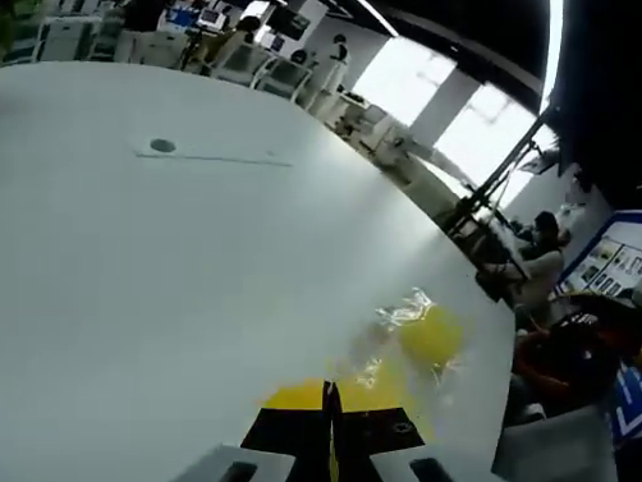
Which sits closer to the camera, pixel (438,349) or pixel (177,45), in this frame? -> pixel (438,349)
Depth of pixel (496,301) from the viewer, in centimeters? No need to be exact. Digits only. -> 60
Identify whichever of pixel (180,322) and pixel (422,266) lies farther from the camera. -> pixel (422,266)
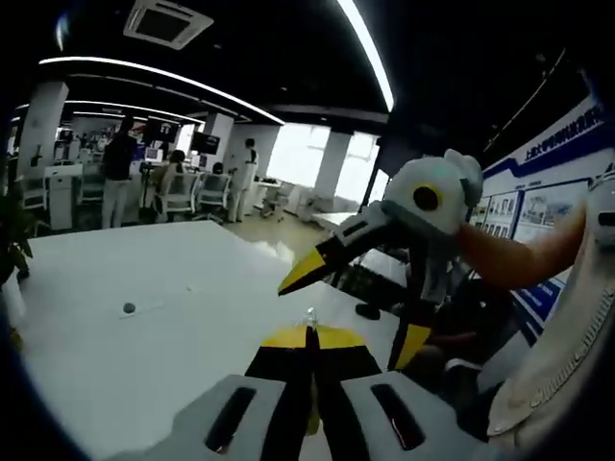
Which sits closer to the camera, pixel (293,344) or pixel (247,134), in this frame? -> pixel (293,344)
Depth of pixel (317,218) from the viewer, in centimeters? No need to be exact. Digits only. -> 242
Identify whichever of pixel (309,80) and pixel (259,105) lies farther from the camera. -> pixel (259,105)
